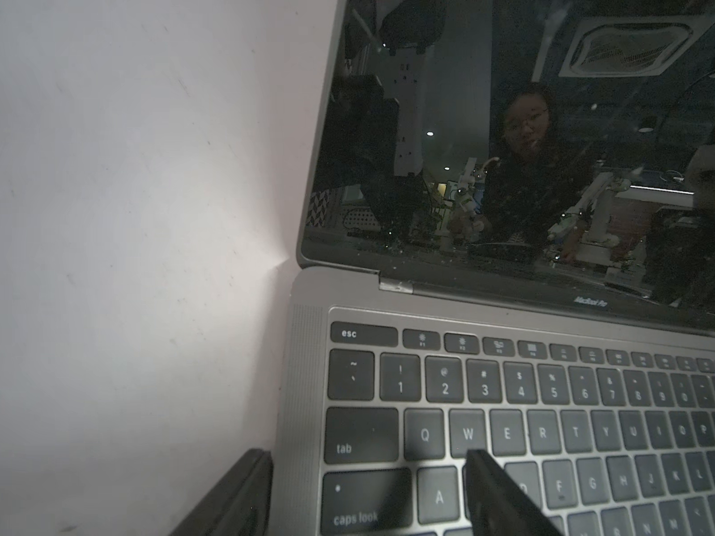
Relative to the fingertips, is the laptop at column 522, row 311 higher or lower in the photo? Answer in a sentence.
In the photo, the laptop at column 522, row 311 appears higher than the fingertips.
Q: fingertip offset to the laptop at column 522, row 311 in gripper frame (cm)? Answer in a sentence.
To land the fingertips on the laptop at column 522, row 311, translate the gripper 8.4cm right, 1.2cm up and 5.6cm forward.
